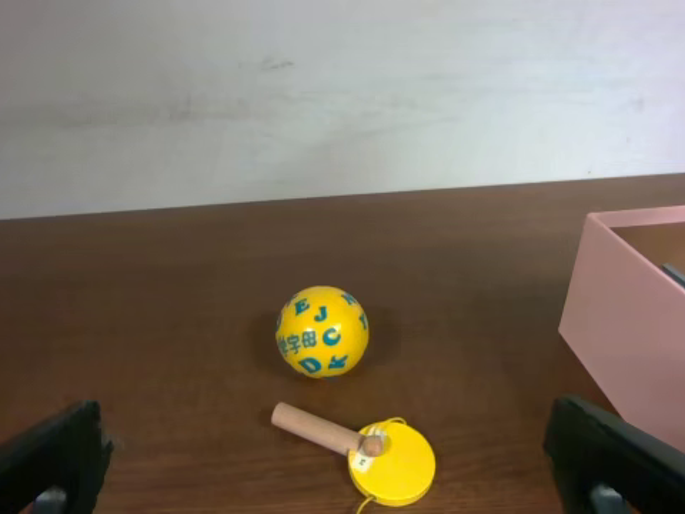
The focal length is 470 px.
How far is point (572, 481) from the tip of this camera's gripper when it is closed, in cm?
4.8

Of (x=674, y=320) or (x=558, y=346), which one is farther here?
(x=558, y=346)

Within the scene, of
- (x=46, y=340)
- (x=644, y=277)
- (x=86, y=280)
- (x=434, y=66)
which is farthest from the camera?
(x=434, y=66)

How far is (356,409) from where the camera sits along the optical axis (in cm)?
31.1

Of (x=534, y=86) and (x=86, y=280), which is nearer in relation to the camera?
(x=86, y=280)

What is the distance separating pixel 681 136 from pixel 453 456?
58.8cm

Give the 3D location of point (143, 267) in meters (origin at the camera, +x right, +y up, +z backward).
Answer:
(-0.212, -0.011, -0.486)

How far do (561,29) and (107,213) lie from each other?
0.613 m

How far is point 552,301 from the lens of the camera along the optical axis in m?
0.406

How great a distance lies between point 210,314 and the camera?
40.8 cm

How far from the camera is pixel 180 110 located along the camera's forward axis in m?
0.563

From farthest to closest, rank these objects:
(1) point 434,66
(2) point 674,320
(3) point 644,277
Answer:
(1) point 434,66 → (3) point 644,277 → (2) point 674,320

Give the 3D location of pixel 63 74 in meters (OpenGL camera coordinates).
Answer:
(-0.330, 0.215, -0.535)

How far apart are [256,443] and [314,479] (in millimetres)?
46

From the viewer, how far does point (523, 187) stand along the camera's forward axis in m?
0.627

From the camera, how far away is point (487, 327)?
0.379 metres

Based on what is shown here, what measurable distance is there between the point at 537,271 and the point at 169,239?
40.3 cm

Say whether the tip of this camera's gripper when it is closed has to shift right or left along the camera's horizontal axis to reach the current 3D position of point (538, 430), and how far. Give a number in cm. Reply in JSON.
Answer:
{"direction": "right", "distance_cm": 12.6}

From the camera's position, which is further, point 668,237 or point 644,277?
point 668,237

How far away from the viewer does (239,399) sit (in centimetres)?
32.2

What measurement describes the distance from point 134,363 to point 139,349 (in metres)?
0.017

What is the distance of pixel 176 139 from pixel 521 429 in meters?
0.504

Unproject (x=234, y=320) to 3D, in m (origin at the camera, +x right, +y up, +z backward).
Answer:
(-0.094, -0.055, -0.401)

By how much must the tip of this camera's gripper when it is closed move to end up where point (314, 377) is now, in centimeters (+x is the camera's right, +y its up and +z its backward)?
(-1.7, -5.4, -24.2)

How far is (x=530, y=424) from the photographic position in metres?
0.295

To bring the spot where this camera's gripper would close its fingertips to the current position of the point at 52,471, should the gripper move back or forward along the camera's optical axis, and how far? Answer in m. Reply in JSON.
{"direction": "back", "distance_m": 0.019}

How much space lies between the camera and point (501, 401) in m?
0.312
